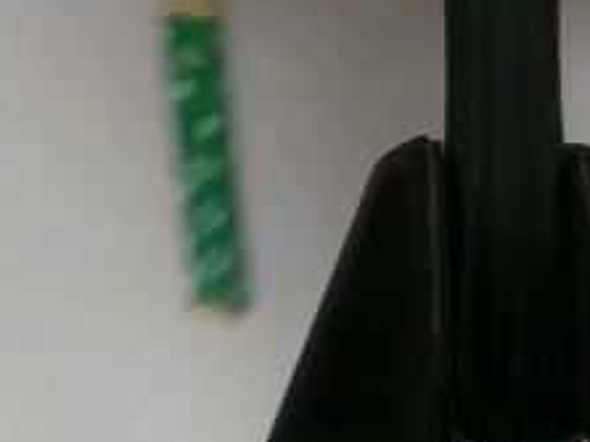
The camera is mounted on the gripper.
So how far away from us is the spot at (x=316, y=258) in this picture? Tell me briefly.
Its depth is about 0.23m.

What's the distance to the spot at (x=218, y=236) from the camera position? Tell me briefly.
About 0.24m.

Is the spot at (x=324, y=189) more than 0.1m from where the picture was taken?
Yes

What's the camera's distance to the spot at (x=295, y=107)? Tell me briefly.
Maybe 0.22m.

